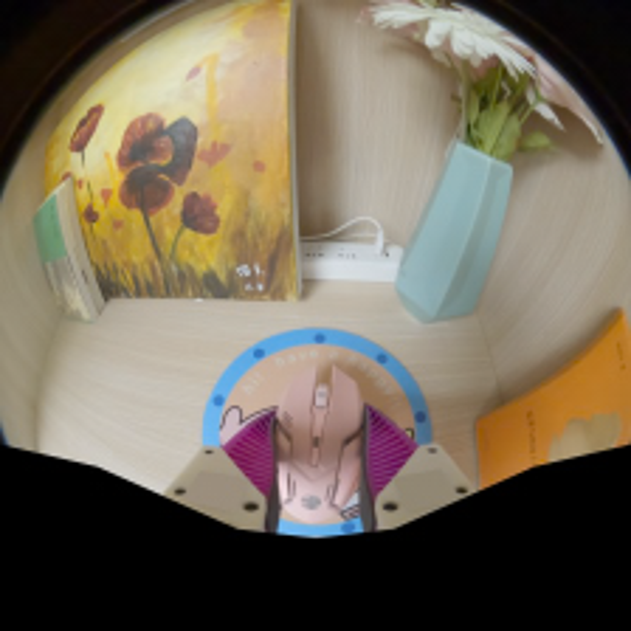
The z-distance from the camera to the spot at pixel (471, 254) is 17.7 cm.
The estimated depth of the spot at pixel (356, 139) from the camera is 22.9 cm.
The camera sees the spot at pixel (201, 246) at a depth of 23.6 cm.
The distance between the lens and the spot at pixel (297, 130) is 22.6 cm.
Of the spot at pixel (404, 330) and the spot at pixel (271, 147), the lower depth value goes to the spot at pixel (271, 147).
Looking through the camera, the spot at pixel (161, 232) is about 22.4 cm away.
